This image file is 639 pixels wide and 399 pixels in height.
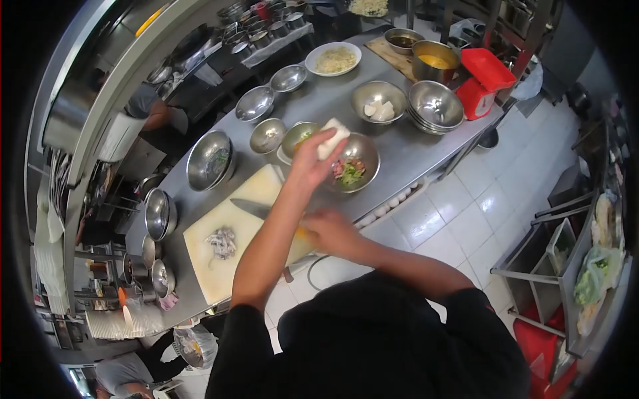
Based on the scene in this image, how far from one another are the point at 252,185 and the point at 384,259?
1.536 feet

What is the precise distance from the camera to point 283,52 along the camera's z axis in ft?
5.101

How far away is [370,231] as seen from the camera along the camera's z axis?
4.533ft

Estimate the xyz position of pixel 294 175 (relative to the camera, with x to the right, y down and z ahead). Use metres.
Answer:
(-0.055, -0.048, 0.356)

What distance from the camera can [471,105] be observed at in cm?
46.7

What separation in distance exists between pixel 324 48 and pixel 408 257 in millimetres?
794

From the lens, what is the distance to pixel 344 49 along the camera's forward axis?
24.31 inches

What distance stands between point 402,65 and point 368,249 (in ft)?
2.237

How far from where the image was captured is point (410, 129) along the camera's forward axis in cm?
56.3

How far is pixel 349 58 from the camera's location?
0.620 metres

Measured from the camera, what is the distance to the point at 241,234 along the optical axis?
1.932 feet

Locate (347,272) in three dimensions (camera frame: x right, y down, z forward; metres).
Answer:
(0.132, 0.412, 1.167)

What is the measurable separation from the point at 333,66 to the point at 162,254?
103.5 centimetres

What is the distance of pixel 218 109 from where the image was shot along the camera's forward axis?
1676 millimetres

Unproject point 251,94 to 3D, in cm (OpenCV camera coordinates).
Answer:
(-28.1, -41.2, 66.0)

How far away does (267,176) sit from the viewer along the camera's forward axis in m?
0.612

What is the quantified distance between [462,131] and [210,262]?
0.949 meters

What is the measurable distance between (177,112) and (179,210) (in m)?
0.669
